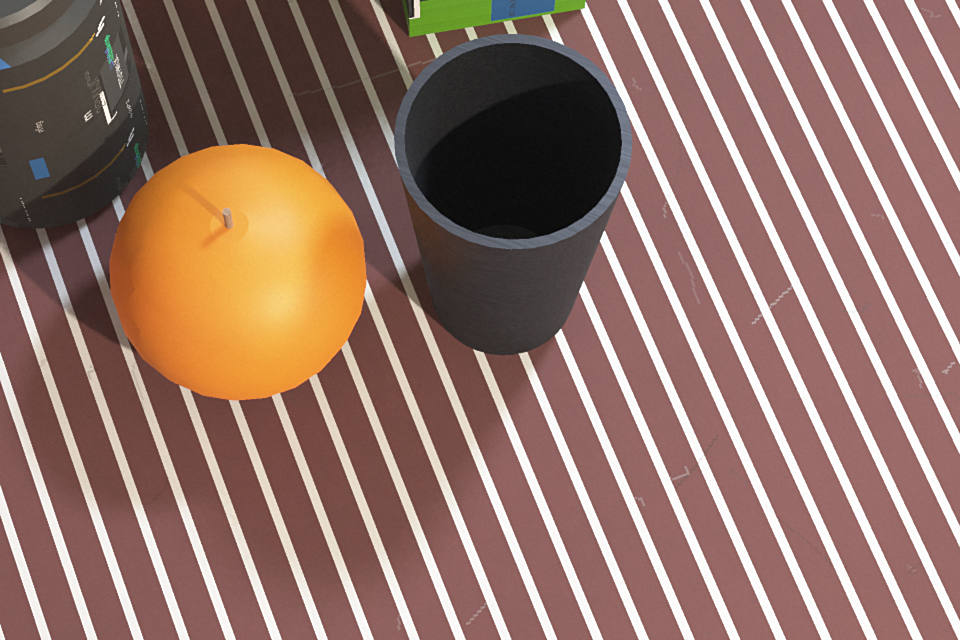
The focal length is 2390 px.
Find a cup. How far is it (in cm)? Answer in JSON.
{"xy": [511, 177], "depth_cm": 77.7}
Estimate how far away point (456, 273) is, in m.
0.72
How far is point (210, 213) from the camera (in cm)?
72.8
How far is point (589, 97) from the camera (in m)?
0.71
